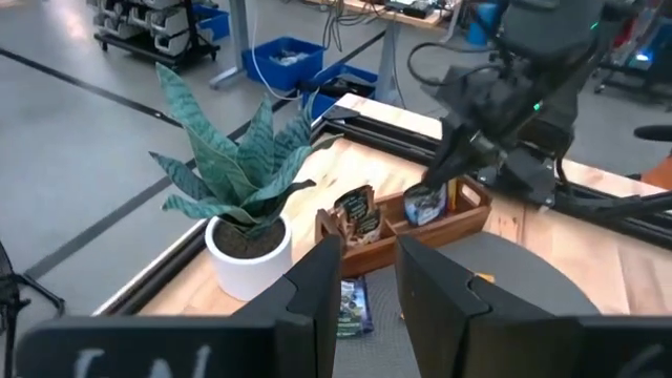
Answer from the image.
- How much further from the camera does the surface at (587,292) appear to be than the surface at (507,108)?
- Relative to the camera, the surface at (587,292) is deeper than the surface at (507,108) by 11.3 cm.
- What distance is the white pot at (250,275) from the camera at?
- Measured from the camera, the white pot at (250,275) is 36.5 cm away.
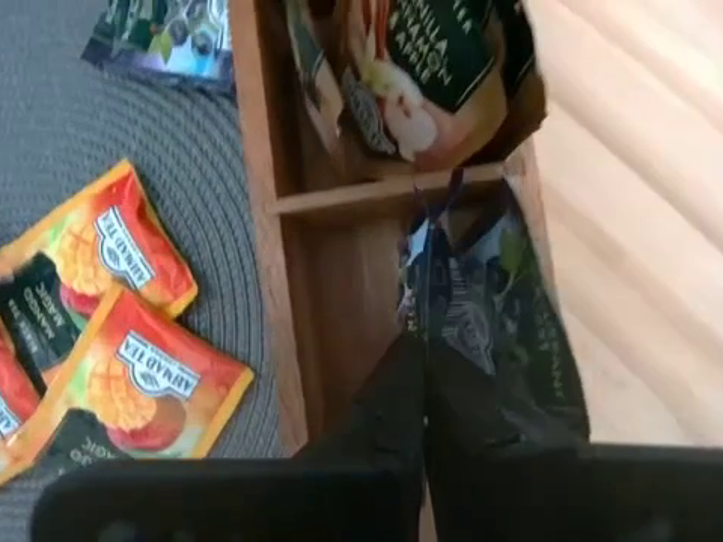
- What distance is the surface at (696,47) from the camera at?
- Measured from the camera, the surface at (696,47) is 16.6 cm away.
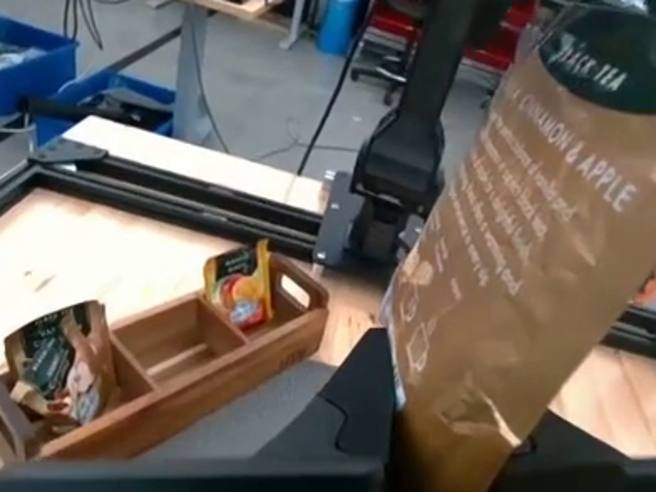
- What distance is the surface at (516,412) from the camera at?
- Measured from the camera, the surface at (516,412) is 6.2 cm away.
